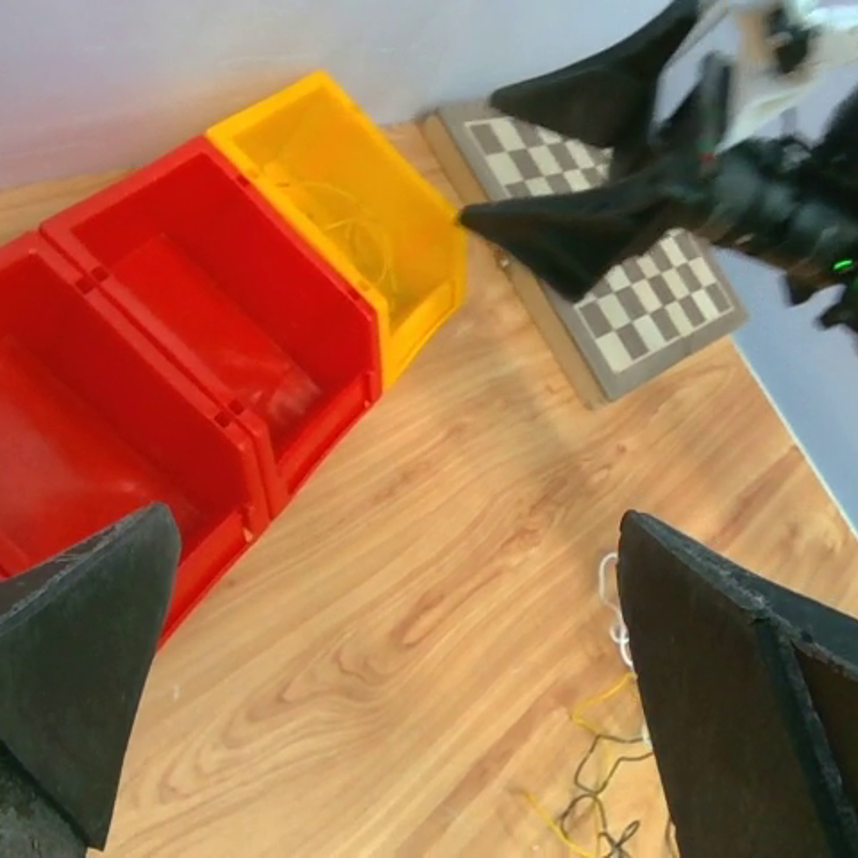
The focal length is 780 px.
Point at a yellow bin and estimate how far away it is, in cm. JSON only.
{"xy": [304, 142], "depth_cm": 53.4}
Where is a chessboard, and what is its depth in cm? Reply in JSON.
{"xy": [662, 308], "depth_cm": 72.5}
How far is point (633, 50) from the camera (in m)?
0.404
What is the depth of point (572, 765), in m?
0.502
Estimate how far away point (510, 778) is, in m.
0.472
